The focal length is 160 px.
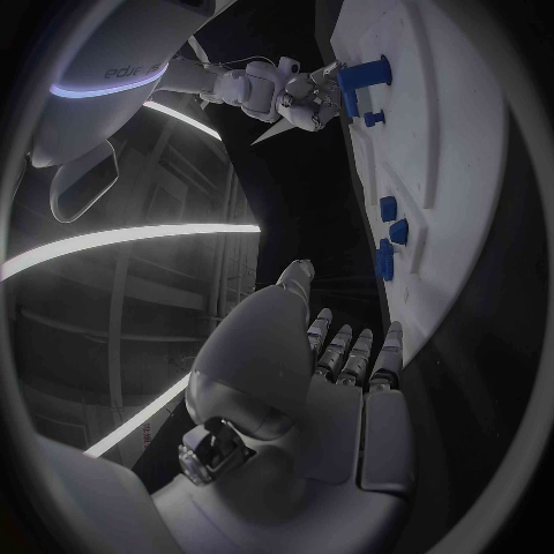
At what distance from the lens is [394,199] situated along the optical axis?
0.121 meters

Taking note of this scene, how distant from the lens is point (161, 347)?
1968 mm

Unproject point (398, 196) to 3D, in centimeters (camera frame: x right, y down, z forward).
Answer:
(10.6, -5.8, 11.0)

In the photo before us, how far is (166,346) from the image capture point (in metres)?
2.050

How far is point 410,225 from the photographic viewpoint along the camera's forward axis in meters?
0.099

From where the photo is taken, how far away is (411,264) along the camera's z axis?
4.29 inches

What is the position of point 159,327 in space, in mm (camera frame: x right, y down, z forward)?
(-1774, 588, 1904)

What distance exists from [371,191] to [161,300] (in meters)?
2.175

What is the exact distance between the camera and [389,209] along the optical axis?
12.6 centimetres

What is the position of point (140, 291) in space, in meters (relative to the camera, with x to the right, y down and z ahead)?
(-1.659, 0.130, 1.445)

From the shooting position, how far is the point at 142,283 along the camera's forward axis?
146.5 cm

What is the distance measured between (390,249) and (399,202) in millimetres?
47

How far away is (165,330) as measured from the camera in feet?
6.477

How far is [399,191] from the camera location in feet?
0.352
